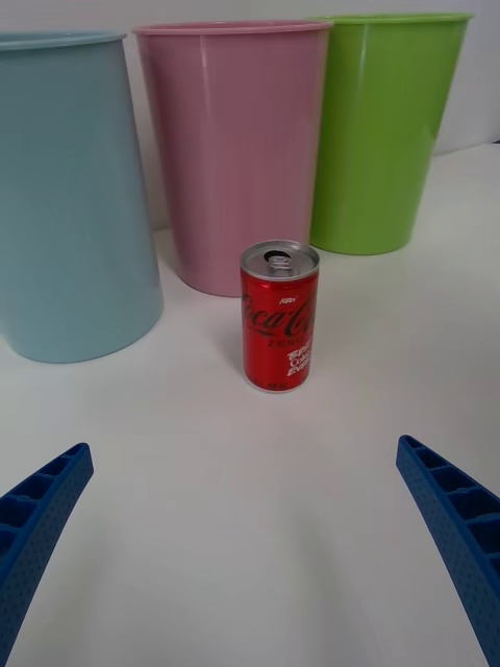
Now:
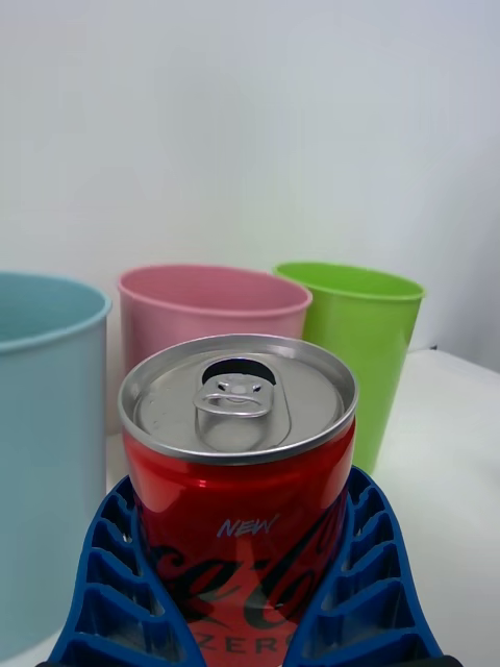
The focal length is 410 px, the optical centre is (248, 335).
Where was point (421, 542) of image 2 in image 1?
[447, 290]
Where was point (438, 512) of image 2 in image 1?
[469, 270]
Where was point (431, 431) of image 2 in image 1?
[476, 212]
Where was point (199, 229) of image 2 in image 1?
out of view
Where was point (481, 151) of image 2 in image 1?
out of view
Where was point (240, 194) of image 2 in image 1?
out of view
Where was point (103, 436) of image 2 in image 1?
[140, 180]
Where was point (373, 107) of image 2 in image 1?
out of view
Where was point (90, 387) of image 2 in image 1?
[117, 114]
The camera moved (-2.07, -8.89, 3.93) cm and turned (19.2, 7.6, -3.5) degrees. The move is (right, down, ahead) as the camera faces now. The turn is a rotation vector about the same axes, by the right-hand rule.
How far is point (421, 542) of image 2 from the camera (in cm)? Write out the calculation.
Same point in image 1: (447, 290)
Lens distortion: small
Corrected for the turn = (447, 290) rotated by (-19.2, -7.6, 3.5) degrees = (385, 438)
Disparity in y = 438 - 542 = -104 px
Pixels from centre = 438 - 335 = 103 px
Depth = (focal length × move down - pixels from centre × move ahead) / disparity = (410 × (-8.89) - 103 × 3.93) / (-104) = (-3644.9 - 404.79) / (-104) = -4049.69 / (-104) = 38.9 cm
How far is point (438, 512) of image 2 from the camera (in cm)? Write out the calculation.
Same point in image 1: (469, 270)
Lens distortion: small
Corrected for the turn = (469, 270) rotated by (-19.2, -7.6, 3.5) degrees = (404, 420)
Disparity in y = 420 - 512 = -92 px
Pixels from centre = 420 - 335 = 85 px
Depth = (focal length × move down - pixels from centre × move ahead) / disparity = (410 × (-8.89) - 85 × 3.93) / (-92) = (-3644.9 - 334.05) / (-92) = -3978.95 / (-92) = 43.2 cm
